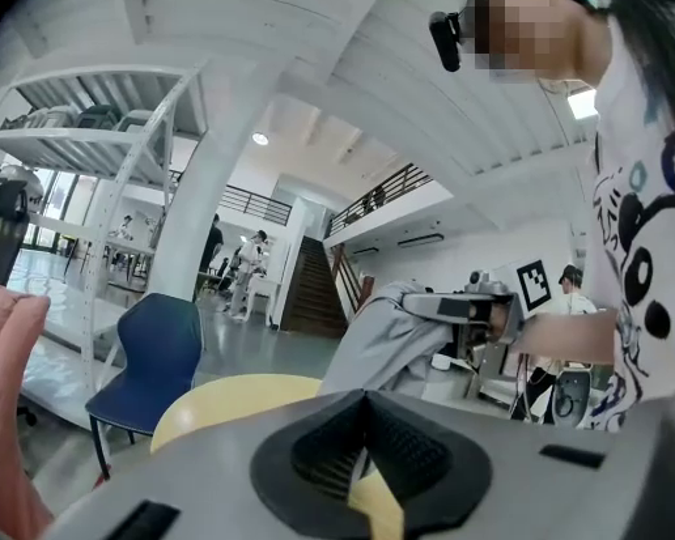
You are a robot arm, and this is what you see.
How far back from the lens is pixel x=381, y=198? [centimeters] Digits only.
481.1
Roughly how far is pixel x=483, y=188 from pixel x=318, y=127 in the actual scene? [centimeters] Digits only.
593.9
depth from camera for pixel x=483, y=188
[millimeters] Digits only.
1935
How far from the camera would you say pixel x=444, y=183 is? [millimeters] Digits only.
2095
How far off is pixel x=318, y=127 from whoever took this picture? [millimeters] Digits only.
5904
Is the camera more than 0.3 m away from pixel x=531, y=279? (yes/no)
No
